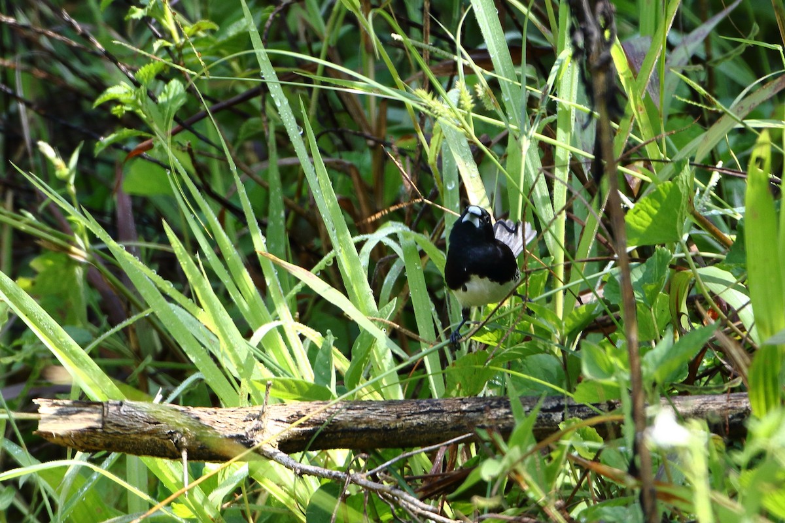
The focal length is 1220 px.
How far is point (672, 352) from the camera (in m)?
0.931
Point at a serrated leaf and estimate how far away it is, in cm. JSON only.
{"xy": [674, 355], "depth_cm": 92.1}
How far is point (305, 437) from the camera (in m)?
1.167
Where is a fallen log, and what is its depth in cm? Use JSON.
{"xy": [330, 425], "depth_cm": 116.4}
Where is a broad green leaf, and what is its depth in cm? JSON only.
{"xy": [658, 216], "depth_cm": 112.7}
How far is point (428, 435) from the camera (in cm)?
116.1
